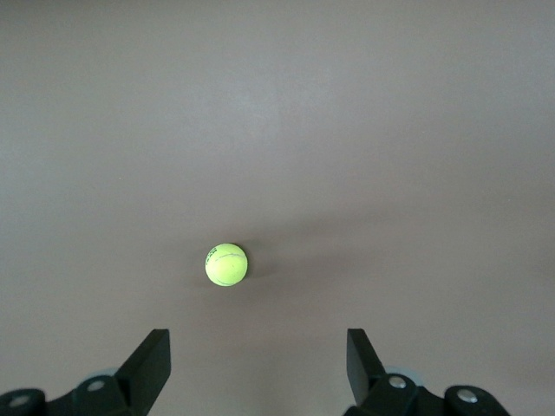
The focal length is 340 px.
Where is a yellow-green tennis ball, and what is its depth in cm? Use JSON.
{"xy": [226, 259], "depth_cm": 50.3}
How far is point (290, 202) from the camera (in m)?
0.552
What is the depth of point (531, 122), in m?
0.535
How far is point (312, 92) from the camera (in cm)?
52.0
